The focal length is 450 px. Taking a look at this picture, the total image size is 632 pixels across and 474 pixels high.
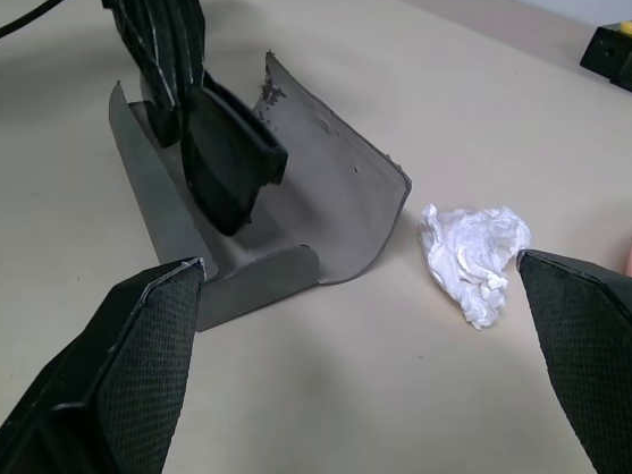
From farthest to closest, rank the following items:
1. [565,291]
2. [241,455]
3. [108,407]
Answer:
[241,455], [565,291], [108,407]

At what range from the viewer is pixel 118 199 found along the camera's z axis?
0.24m

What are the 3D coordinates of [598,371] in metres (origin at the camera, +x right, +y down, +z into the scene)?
(0.046, 0.022, 0.071)

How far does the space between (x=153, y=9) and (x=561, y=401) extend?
0.20 metres

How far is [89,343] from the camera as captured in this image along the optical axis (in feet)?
0.20

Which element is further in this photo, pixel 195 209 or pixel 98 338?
pixel 195 209

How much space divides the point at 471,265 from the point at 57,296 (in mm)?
181

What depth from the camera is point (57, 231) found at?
0.22 metres

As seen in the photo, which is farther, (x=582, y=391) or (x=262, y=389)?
(x=262, y=389)

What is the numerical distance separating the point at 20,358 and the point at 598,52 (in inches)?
21.56

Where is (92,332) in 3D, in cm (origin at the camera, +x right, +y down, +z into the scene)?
(-3.2, 1.4, 6.4)

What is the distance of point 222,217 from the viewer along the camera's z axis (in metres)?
0.21

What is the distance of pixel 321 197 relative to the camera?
0.25m

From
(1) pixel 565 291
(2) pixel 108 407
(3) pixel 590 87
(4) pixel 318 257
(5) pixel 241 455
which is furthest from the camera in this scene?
(3) pixel 590 87

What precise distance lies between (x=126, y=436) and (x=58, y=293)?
154 mm

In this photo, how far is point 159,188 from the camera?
19.1cm

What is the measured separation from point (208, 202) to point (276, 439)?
0.366 feet

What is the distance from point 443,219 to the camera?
220 millimetres

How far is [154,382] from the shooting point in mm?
71

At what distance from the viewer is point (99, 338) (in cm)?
6.3

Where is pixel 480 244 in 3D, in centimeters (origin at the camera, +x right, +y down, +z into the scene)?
(7.4, 0.3, 20.1)

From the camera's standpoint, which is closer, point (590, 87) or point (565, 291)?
point (565, 291)

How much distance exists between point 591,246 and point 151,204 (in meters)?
0.23
